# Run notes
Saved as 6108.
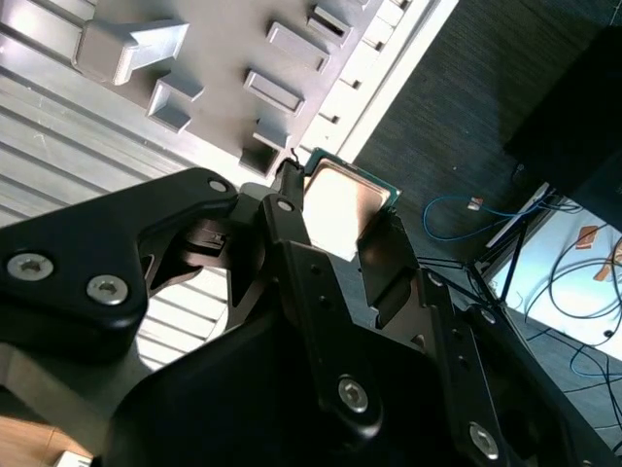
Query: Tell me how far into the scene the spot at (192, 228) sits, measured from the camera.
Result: 4.0in.
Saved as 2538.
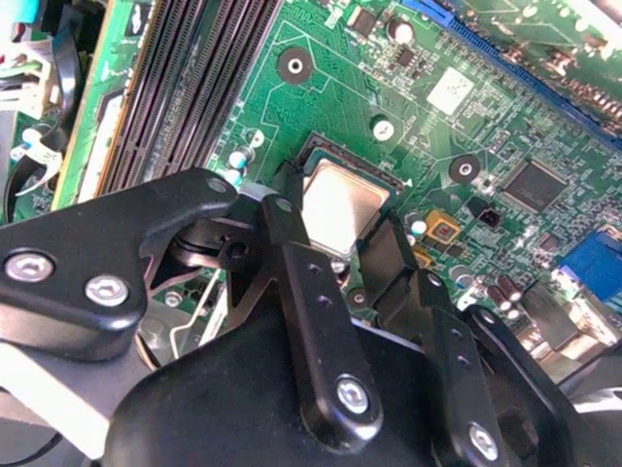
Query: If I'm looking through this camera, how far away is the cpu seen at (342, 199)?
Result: 5.9in.
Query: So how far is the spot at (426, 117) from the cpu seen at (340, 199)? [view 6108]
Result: 47.5in.
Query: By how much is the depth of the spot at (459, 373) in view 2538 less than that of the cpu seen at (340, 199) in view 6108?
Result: 2.5in.
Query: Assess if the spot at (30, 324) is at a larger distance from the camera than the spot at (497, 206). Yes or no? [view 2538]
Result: No.
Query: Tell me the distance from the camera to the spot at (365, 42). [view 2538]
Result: 5.0in.
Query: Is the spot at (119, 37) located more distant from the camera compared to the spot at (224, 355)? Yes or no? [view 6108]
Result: Yes.
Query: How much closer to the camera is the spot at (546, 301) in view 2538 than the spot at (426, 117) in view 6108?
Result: 42.2in.
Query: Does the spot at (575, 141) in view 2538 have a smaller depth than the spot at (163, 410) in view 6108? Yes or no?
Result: No.
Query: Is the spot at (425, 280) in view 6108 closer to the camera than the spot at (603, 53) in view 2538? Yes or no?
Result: No.
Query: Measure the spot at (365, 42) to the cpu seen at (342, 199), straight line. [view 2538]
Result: 2.2in.
